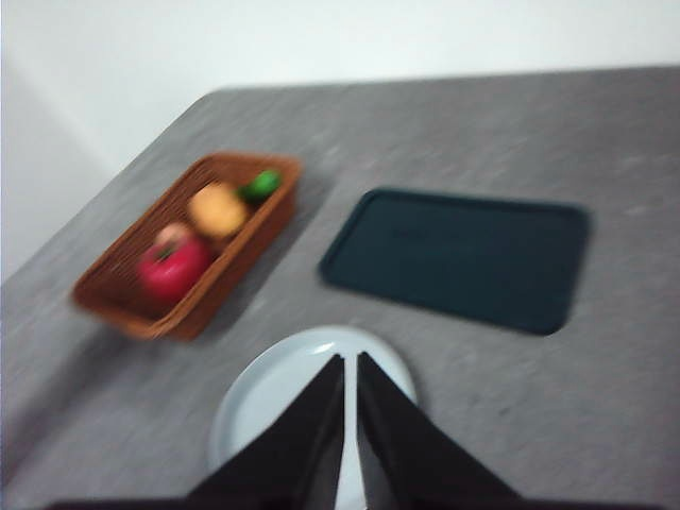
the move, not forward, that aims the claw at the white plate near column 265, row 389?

0.082 m left, 0.221 m down

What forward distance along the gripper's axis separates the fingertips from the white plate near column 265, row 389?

0.284 m

